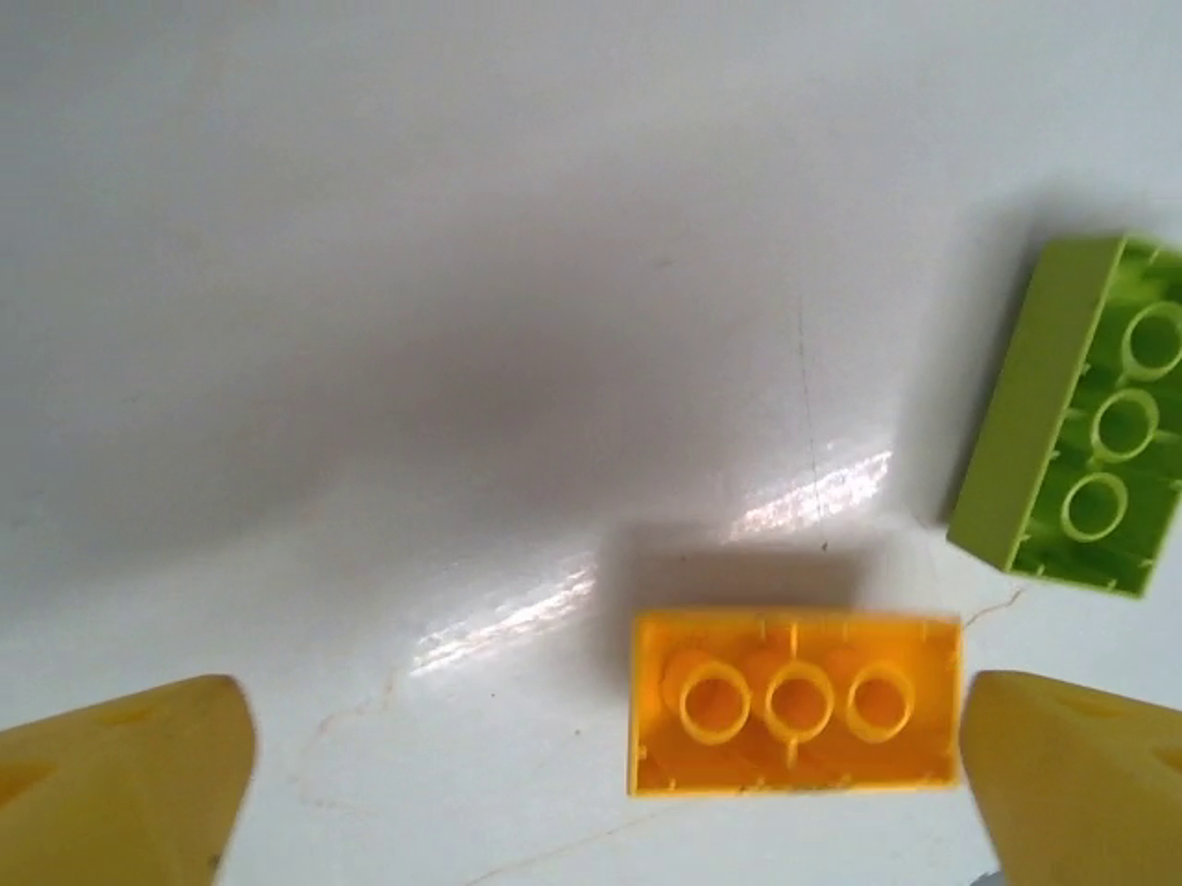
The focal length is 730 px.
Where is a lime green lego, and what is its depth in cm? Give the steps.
Position in the image: (1068, 493)
Endpoints: (1042, 577), (1153, 244)
Apparent size = sqrt((1153 - 1042)^2 + (577 - 244)^2) = 351 px
True size ≈ 6.2 cm
Depth = focal length * true size / apparent size = 730 * 6.2 / 351 = 12.9 cm
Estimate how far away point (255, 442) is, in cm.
13.3
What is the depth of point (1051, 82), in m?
0.138
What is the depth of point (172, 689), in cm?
8.6
